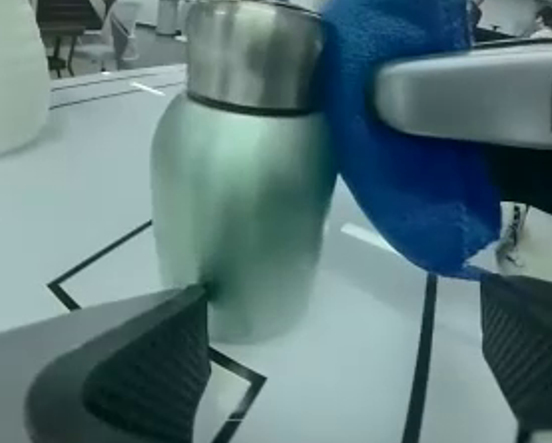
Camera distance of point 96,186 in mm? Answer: 217 mm
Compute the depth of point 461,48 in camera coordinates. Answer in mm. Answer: 86 mm
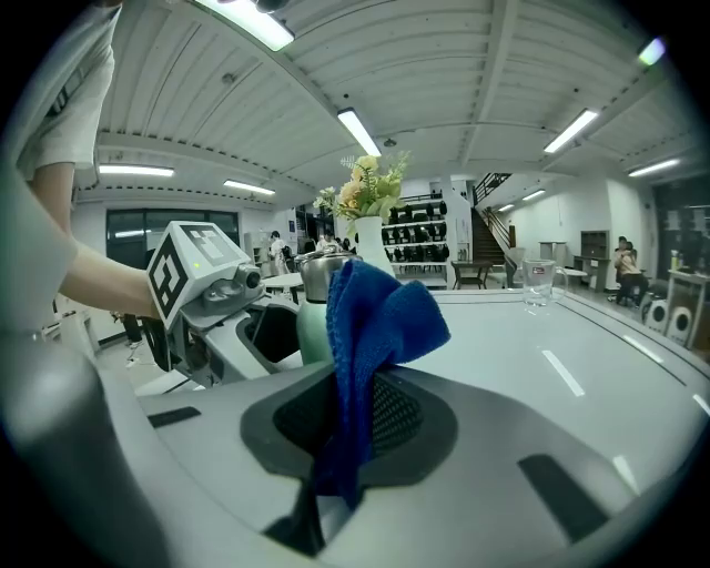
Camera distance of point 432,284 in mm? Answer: 3290 mm
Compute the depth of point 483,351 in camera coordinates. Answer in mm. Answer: 183 mm
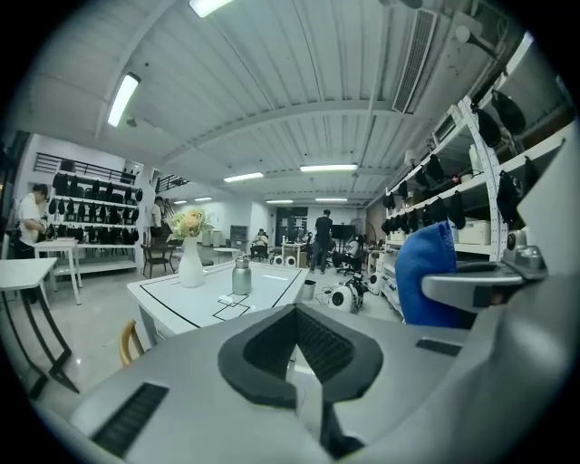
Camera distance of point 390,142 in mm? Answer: 1957 mm
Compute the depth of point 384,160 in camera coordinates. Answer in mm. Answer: 2598 mm
